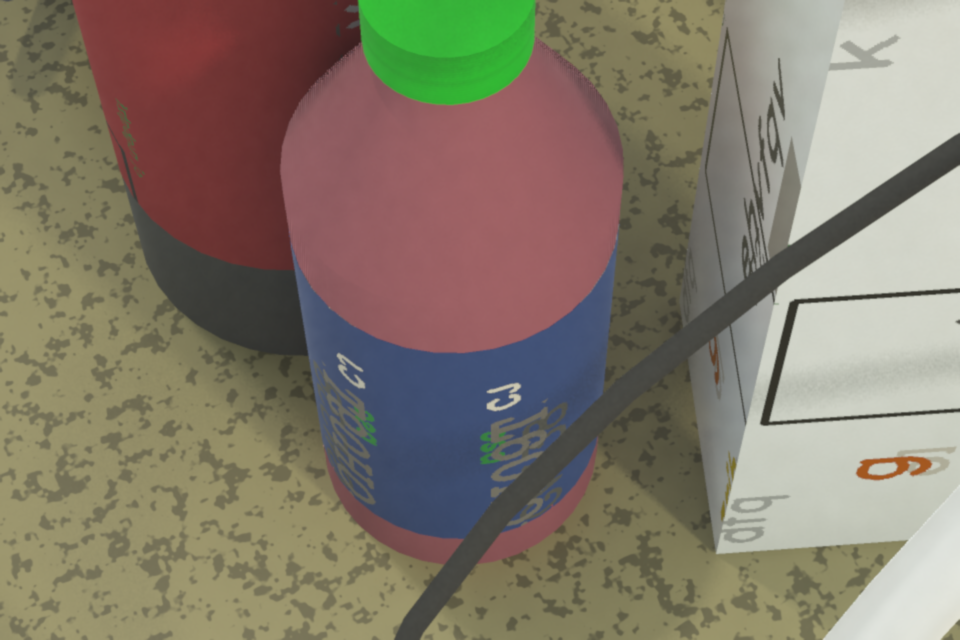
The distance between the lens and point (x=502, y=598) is 18 inches.
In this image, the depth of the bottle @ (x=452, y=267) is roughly 14 inches.
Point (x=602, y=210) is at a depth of 15 inches.
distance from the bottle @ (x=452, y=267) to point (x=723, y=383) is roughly 4 inches
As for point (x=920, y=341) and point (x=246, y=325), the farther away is point (x=246, y=325).
